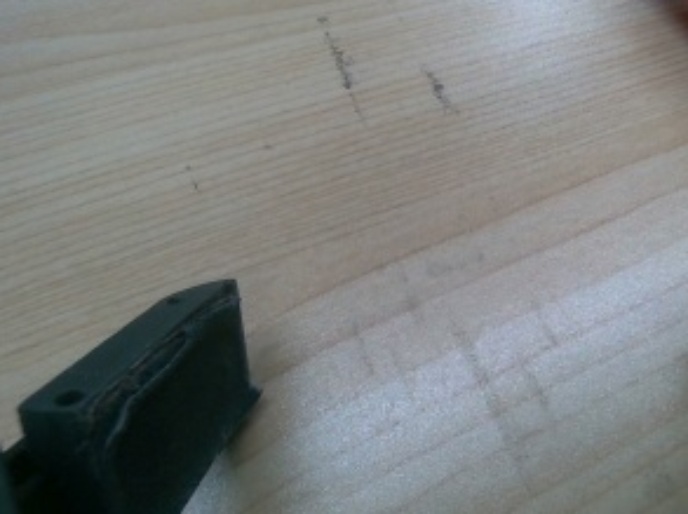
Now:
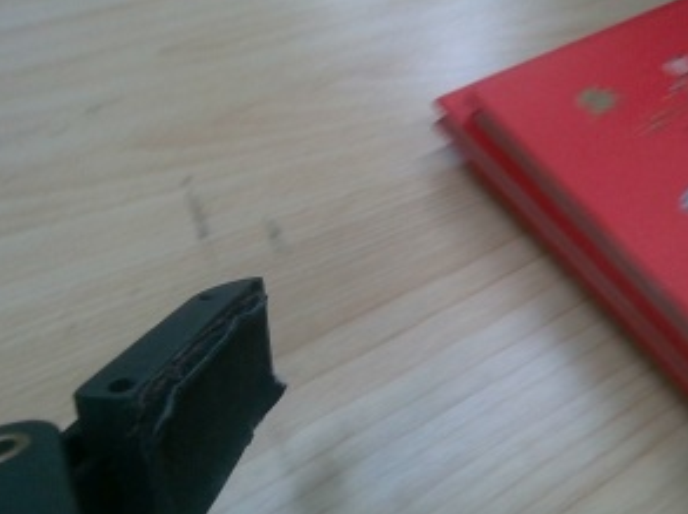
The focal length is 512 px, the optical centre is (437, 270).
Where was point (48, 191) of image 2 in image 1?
[161, 25]
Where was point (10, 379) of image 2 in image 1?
[130, 238]
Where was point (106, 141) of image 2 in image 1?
out of view
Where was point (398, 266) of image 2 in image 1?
[601, 136]
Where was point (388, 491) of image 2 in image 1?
[612, 420]
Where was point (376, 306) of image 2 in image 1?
[577, 183]
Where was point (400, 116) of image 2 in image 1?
out of view
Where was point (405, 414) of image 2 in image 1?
[626, 323]
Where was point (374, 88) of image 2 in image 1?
out of view
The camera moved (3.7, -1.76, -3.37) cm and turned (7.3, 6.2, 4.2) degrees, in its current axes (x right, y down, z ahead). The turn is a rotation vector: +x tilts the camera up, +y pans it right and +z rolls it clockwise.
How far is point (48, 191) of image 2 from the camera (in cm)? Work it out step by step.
Match in image 1: (161, 25)
Lens distortion: small
Corrected for the turn = (161, 25) rotated by (-7.3, -6.2, -4.2) degrees = (86, 110)
Disparity in y = 110 - 191 = -81 px
Pixels from centre = 110 - 270 = -160 px
Depth = (focal length · move down - pixels from centre · move ahead) / disparity = (512 · (-1.76) - (-160) · (-3.37)) / (-81) = (-901.12 - 539.2) / (-81) = -1440.32 / (-81) = 17.8 cm
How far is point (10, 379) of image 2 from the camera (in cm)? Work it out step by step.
Match in image 1: (130, 238)
Lens distortion: small
Corrected for the turn = (130, 238) rotated by (-7.3, -6.2, -4.2) degrees = (49, 330)
Disparity in y = 330 - 379 = -49 px
Pixels from centre = 330 - 270 = 60 px
Depth = (focal length · move down - pixels from centre · move ahead) / disparity = (512 · (-1.76) - 60 · (-3.37)) / (-49) = (-901.12 - (-202.2)) / (-49) = -698.92 / (-49) = 14.3 cm
